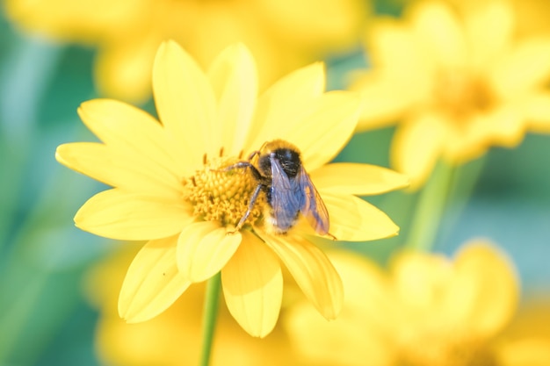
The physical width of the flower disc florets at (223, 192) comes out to 0.014 metres.
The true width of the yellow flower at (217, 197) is 0.057 metres.
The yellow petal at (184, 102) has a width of 0.010 metres.
